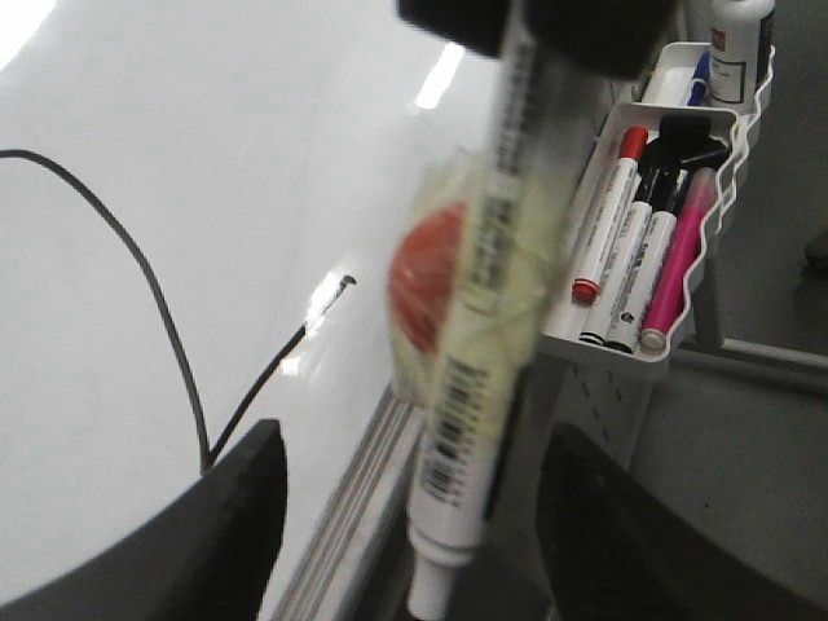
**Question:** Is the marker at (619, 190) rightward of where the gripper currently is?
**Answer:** yes

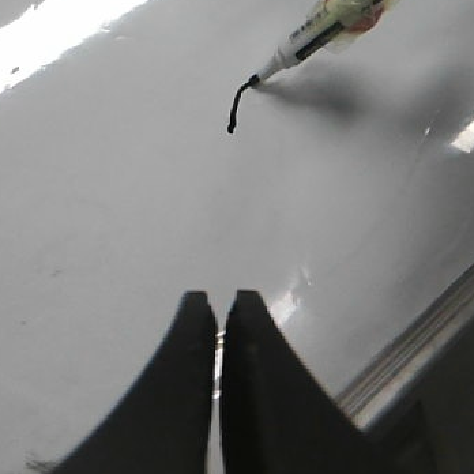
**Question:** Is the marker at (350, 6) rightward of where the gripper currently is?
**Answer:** yes

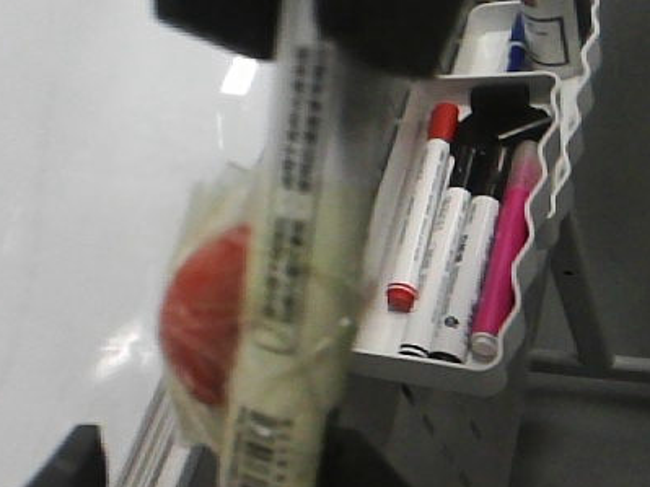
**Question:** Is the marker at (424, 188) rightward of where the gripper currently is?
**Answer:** yes

